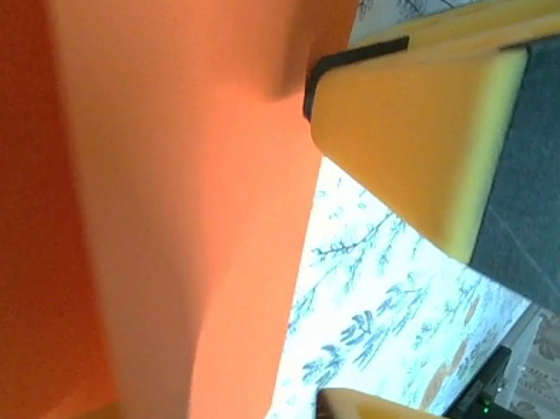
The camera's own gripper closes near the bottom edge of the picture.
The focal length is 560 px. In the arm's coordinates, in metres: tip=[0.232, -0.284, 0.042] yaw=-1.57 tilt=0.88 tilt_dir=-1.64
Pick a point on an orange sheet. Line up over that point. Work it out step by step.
Orange sheet: pixel (171, 29)
Going straight down, the gripper lands at: (141, 340)
Offset right in the picture ≈ 0.013 m
Offset up in the picture ≈ 0.058 m
Picture right, in the arm's axes = (cos(yaw), sin(yaw)) = (cos(-1.57), sin(-1.57)) = (0.001, -1.000)
Picture up, in the arm's axes = (-sin(yaw), cos(yaw)) = (1.000, 0.001)
Move = offset right × picture right + offset up × picture up = 0.013 × (0.001, -1.000) + 0.058 × (1.000, 0.001) = (0.058, -0.013) m
New position = tip + move = (0.232, -0.284) + (0.058, -0.013) = (0.290, -0.297) m
Length of the move = √(0.058² + (-0.013)²) = 0.059 m
Lined up before moving (within 0.02 m)? 0.059 ≥ 0.02, so no
